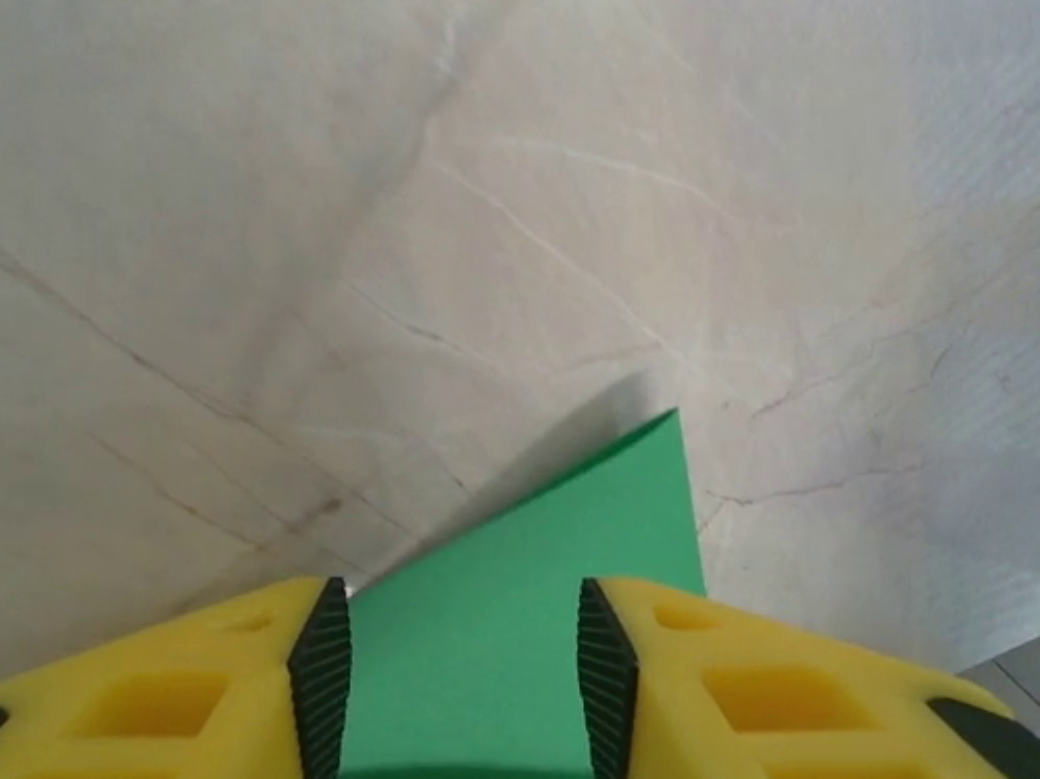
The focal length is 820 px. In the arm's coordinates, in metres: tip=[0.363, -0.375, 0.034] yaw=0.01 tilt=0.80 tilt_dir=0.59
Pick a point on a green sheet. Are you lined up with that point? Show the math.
Green sheet: pixel (463, 675)
Spot straight below the gripper: (396, 586)
Gap right in the image ≈ 0.011 m
Gap up in the image ≈ -0.015 m
Image right, in the arm's axes = (cos(yaw), sin(yaw)) = (cos(0.01), sin(0.01)) = (1.000, 0.010)
Image up, in the arm's axes = (-sin(yaw), cos(yaw)) = (-0.010, 1.000)
Move = gap right · image right + gap up · image up = 0.011 · (1.000, 0.010) + (-0.015) · (-0.010, 1.000) = (0.011, -0.015) m
Target = tip + move = (0.363, -0.375) + (0.011, -0.015) = (0.374, -0.390) m
Distance to move = √(0.011² + (-0.015)²) = 0.019 m
Lined up (within 0.02 m)? 0.019 < 0.02, so yes
